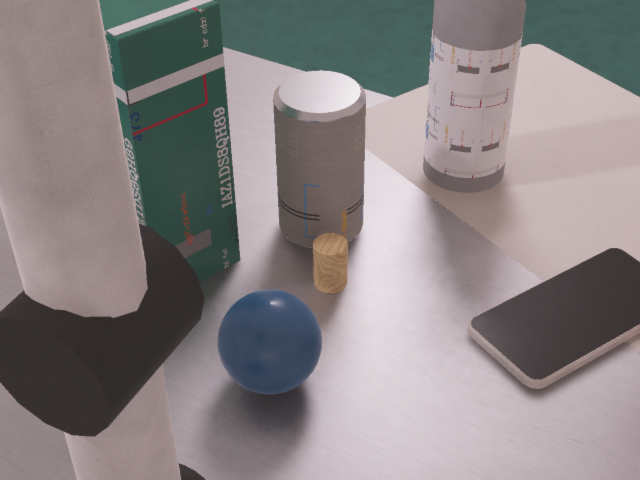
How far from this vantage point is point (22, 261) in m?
0.38

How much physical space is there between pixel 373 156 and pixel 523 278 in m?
0.19

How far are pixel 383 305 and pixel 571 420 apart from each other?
0.15m

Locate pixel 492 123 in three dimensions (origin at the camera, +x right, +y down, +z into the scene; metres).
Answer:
(0.134, -0.091, 0.757)

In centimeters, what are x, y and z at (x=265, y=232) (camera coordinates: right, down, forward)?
(-4.3, -0.6, 76.0)

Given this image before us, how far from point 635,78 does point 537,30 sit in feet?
1.20

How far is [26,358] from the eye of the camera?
398mm

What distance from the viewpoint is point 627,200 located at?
786 millimetres

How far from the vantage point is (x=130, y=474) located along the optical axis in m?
0.45

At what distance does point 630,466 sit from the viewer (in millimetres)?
583

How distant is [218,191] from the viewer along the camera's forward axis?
680 millimetres

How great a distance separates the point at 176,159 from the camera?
25.18 inches

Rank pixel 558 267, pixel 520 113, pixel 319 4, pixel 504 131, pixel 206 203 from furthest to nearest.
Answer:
pixel 319 4, pixel 520 113, pixel 504 131, pixel 558 267, pixel 206 203

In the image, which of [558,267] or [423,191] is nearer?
[558,267]

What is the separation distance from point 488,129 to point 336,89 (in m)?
0.14

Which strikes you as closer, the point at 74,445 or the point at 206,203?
the point at 74,445

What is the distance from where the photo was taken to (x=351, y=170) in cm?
70.2
